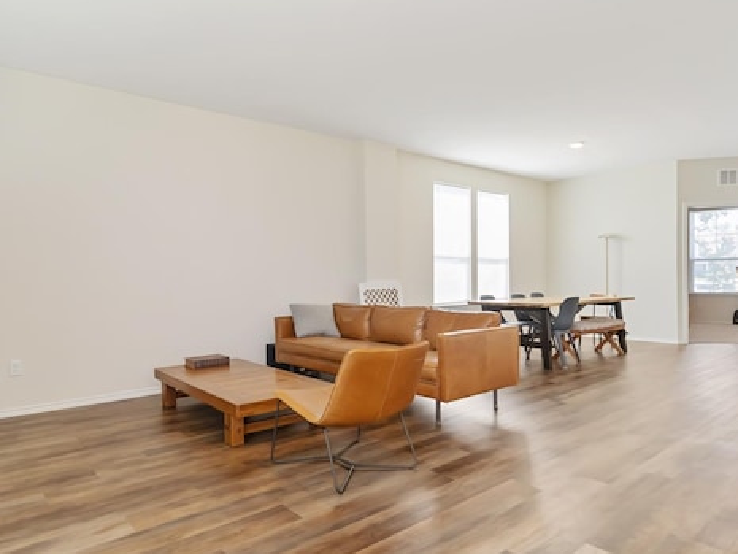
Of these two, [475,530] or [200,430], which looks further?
[200,430]

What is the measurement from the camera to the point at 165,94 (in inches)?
187

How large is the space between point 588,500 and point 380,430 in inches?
59.1

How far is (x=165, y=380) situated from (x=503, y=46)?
379 centimetres

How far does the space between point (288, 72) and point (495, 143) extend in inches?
141

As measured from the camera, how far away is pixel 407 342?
5134mm

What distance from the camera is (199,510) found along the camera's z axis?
2374mm

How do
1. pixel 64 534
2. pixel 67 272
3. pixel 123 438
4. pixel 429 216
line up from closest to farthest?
1. pixel 64 534
2. pixel 123 438
3. pixel 67 272
4. pixel 429 216

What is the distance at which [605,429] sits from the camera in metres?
3.77

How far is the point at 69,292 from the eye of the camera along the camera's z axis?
14.1 feet

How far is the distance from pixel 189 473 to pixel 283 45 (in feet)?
10.1

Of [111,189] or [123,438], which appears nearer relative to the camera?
[123,438]

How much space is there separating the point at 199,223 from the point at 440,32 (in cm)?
292

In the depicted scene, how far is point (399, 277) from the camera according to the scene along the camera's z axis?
7260 millimetres

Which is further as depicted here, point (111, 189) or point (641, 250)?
point (641, 250)

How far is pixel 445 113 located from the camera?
5.64 m

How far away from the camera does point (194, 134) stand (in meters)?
5.16

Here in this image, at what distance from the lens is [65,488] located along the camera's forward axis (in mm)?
2594

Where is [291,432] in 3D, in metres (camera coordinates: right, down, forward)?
(-0.57, 1.13, 3.65)

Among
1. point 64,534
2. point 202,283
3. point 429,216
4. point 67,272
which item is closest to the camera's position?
point 64,534

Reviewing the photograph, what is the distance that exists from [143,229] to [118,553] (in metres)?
3.40

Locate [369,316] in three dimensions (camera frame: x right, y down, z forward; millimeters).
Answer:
(-14, 434, 5541)

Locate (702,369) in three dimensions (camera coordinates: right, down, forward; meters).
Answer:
(3.81, 1.07, 6.16)
